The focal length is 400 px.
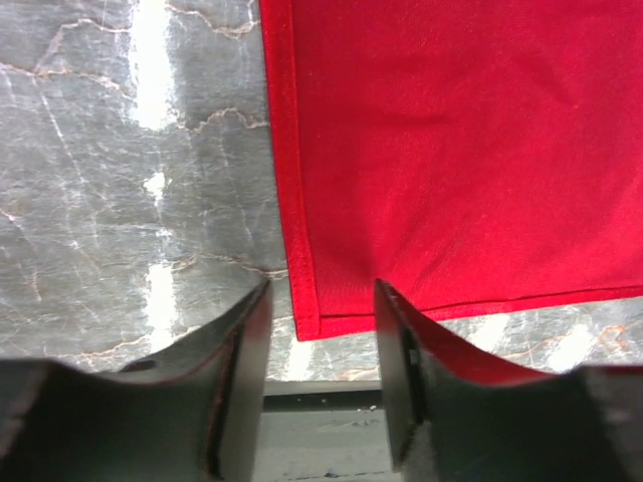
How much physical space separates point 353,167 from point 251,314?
0.187 ft

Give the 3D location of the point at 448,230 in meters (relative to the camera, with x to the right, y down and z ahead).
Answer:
(0.046, -0.005, 0.150)

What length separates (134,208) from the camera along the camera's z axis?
124mm

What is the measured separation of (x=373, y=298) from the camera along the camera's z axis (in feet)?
0.498

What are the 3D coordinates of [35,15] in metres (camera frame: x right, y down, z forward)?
(-0.069, -0.054, 0.093)

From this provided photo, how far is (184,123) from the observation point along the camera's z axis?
0.368ft

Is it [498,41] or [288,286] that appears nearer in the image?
[498,41]

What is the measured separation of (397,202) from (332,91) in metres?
0.045

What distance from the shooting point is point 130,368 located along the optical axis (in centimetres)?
7.5

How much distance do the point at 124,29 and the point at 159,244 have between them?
0.065 metres

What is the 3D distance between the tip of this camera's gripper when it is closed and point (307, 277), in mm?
8

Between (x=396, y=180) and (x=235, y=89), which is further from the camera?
(x=396, y=180)

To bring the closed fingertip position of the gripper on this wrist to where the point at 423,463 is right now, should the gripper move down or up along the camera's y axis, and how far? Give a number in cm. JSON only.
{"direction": "down", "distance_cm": 2.3}

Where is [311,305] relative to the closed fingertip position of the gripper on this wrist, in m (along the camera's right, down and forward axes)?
(-0.004, 0.007, 0.010)

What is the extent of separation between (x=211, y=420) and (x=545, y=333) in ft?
0.611

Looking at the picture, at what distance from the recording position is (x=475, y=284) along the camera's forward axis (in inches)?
6.67

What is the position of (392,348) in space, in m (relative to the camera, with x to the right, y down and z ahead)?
(0.017, 0.027, 0.102)

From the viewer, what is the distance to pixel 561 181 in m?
0.146

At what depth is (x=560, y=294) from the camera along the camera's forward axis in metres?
0.182

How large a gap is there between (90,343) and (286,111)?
0.118m

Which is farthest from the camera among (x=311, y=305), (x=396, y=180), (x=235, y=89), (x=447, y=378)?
(x=311, y=305)

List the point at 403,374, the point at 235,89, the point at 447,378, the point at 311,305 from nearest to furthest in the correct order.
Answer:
1. the point at 447,378
2. the point at 403,374
3. the point at 235,89
4. the point at 311,305

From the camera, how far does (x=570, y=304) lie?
0.187 metres

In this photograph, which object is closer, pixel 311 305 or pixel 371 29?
pixel 371 29

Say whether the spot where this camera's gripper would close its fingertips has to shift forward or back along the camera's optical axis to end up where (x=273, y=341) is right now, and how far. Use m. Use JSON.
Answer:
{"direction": "forward", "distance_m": 0.019}

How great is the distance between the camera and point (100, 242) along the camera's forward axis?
0.129 m
